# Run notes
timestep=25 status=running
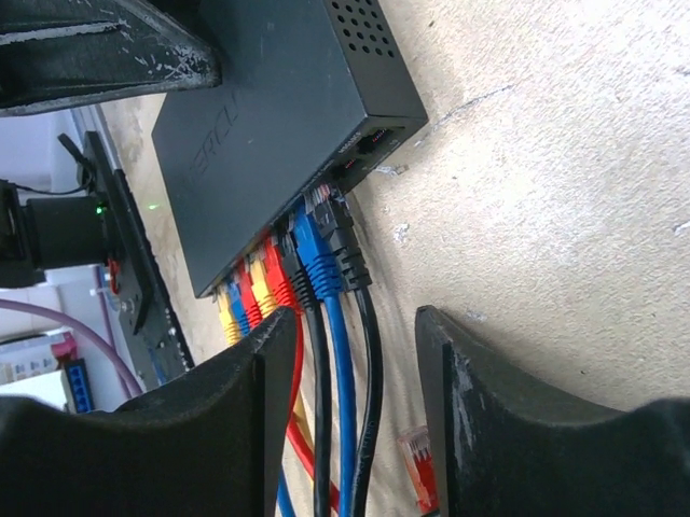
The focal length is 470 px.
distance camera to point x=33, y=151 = 678mm
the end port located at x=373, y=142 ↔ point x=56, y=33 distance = 113mm
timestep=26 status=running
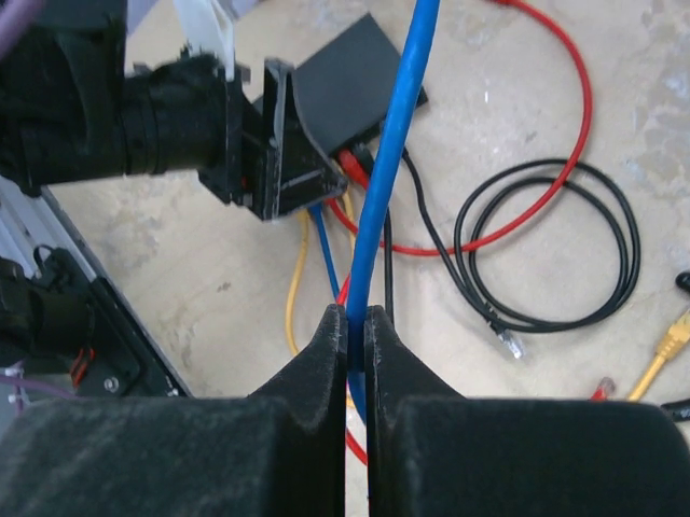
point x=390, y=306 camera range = 367mm
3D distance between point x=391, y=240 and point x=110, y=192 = 351mm
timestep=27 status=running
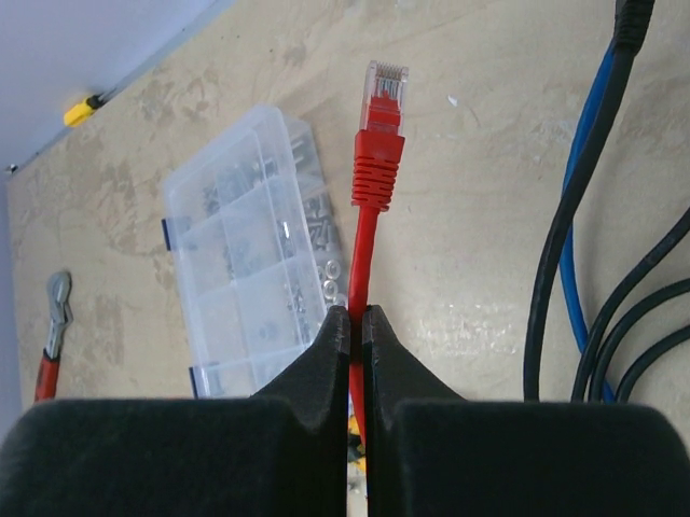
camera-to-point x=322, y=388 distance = 82mm
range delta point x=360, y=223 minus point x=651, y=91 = -54mm
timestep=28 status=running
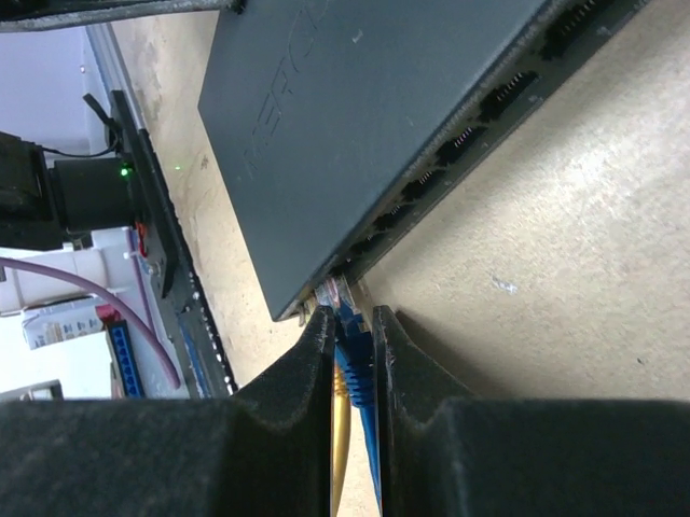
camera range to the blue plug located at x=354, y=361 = 143mm
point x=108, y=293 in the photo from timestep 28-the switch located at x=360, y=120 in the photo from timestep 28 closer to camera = The switch located at x=360, y=120 in the photo from timestep 28
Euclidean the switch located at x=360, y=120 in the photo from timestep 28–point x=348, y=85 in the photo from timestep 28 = 9mm
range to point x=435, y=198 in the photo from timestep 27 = 262mm
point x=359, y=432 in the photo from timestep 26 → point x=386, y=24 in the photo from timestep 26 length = 434mm
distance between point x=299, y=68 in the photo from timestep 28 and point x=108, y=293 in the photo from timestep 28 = 301mm
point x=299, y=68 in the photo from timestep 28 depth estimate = 125mm
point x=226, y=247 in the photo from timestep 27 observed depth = 322mm
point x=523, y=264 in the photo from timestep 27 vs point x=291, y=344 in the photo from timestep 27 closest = Point x=523, y=264 in the photo from timestep 27
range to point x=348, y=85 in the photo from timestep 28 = 107mm
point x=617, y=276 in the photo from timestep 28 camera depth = 87mm
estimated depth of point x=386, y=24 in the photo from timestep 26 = 445mm
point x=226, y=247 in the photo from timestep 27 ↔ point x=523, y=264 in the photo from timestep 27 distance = 193mm
